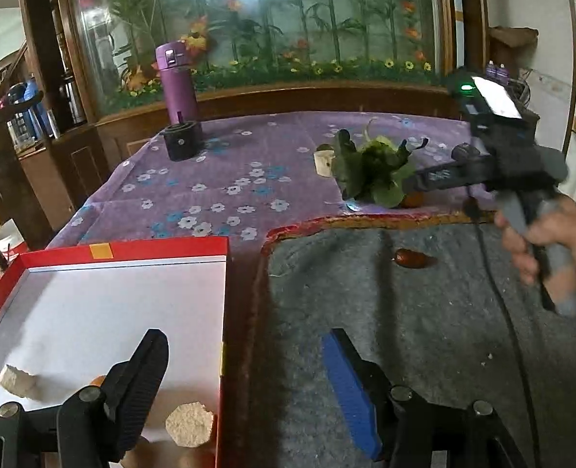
<question>Depth of the surface at x=237, y=83 from the viewer in m? Roughly is fine.</question>
<answer>1.25 m</answer>
<question>Depth of the surface at x=404, y=184 from the viewer in m? Roughly is fine.</question>
<answer>0.31 m</answer>
<question>Depth of the surface at x=65, y=54 from the viewer in m? Roughly is fine.</question>
<answer>1.07 m</answer>
<question>Depth of the surface at x=135, y=249 from the viewer in m? Roughly is fine.</question>
<answer>0.26 m</answer>
<question>Depth of the surface at x=87, y=395 from the viewer in m? Roughly is fine.</question>
<answer>0.06 m</answer>
<question>Depth of the surface at x=180, y=123 from the viewer in m? Roughly is fine.</question>
<answer>0.51 m</answer>
<question>How far does the camera sit from the surface at x=124, y=188 in m? Roughly is fine.</question>
<answer>0.43 m</answer>
<question>For the log: distance between the surface at x=404, y=184 and the surface at x=124, y=188 in m? Roughly is fine.</question>
<answer>0.41 m</answer>
